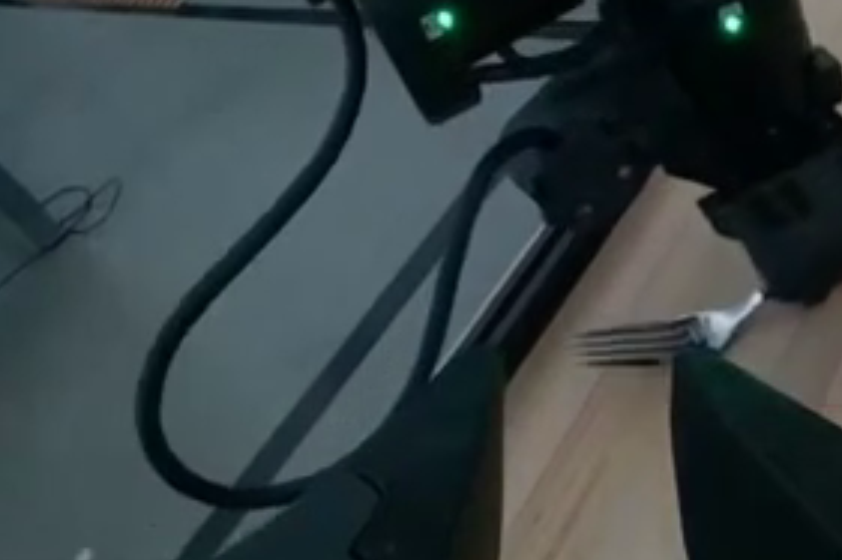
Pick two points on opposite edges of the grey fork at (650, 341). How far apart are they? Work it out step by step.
True span ≈ 7.3 cm
Edge pixels: (582, 357), (749, 319)
Apparent span = √((749 − 582)² + (357 − 319)²) = 171 px
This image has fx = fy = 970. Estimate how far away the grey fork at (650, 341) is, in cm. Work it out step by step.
Distance = focal length × true span / apparent span = 970 × 7.3 / 171 = 41.4 cm
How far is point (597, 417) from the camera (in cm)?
39.7
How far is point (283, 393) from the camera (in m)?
1.780
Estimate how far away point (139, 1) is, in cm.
355.2
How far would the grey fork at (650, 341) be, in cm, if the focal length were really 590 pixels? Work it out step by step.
Distance = focal length × true span / apparent span = 590 × 7.3 / 171 = 25.2 cm
